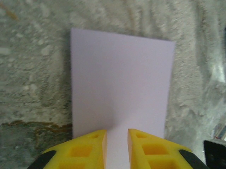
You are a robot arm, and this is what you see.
Euclidean distance to the sheet near 120,81 from fingertips - 0.038 metres.
